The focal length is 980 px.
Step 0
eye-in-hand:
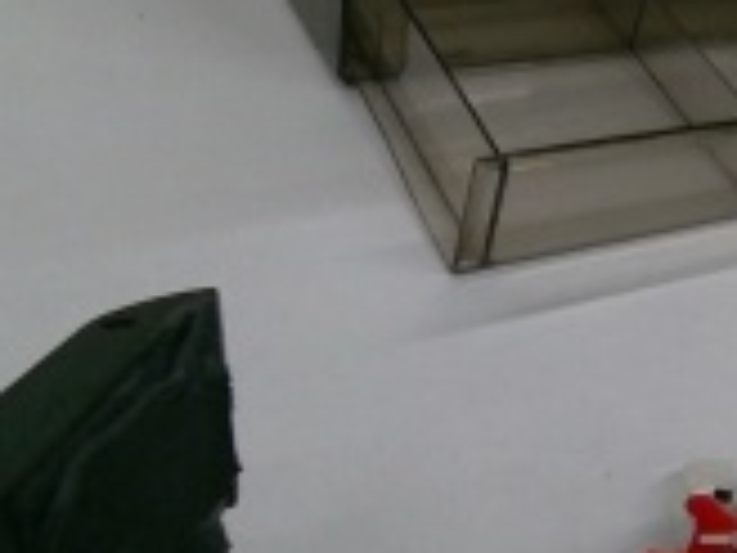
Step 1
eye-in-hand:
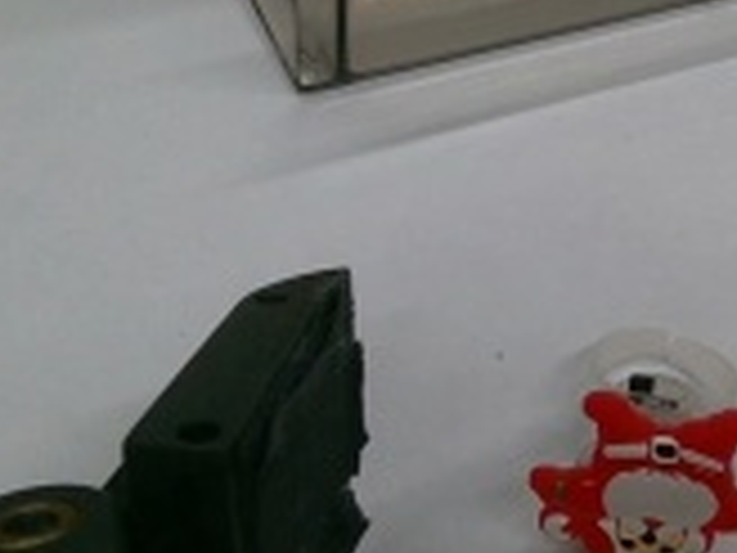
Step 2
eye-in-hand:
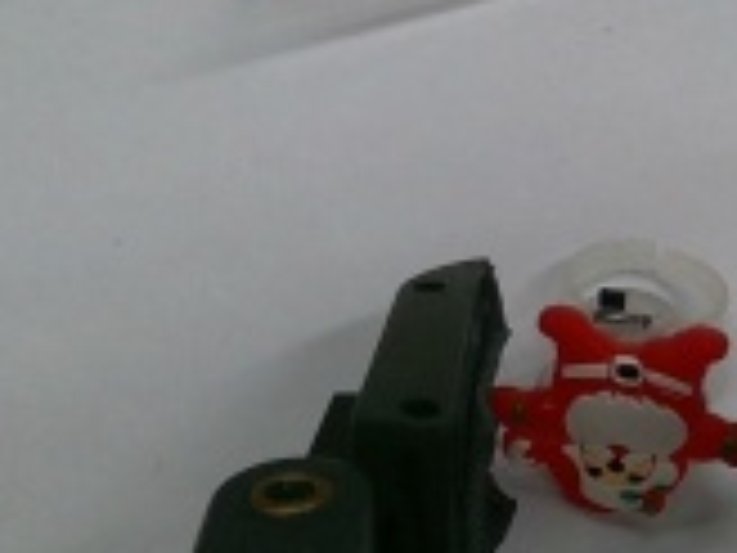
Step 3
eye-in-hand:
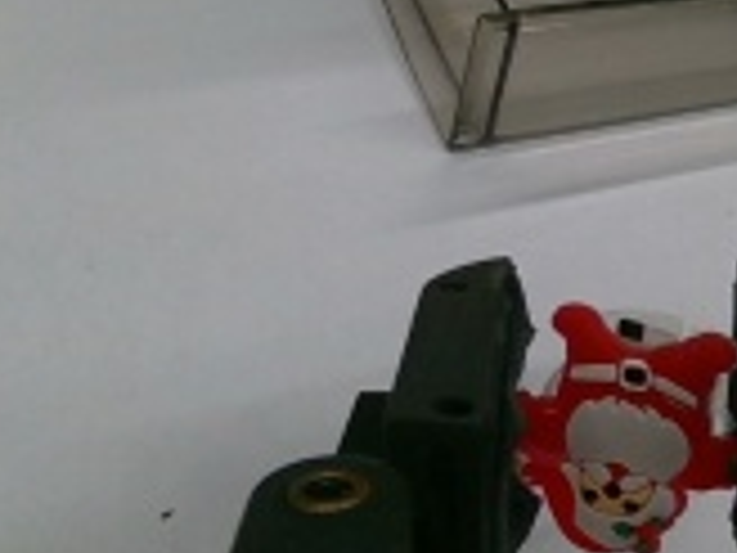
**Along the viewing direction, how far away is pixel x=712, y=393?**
approximately 0.095 m

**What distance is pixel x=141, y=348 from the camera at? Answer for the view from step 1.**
approximately 0.130 m

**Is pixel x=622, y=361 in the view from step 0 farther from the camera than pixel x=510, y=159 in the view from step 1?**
yes

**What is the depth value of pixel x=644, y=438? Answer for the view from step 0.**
approximately 0.173 m

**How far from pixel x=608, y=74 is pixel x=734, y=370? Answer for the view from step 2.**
approximately 0.053 m

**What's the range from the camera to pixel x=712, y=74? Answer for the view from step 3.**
approximately 0.177 m

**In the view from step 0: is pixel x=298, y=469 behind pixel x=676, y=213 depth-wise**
no

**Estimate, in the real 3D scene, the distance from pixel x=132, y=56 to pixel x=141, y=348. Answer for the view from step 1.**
approximately 0.054 m

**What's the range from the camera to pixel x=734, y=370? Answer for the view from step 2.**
approximately 0.105 m

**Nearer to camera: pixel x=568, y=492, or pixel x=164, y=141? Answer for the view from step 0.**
pixel x=568, y=492

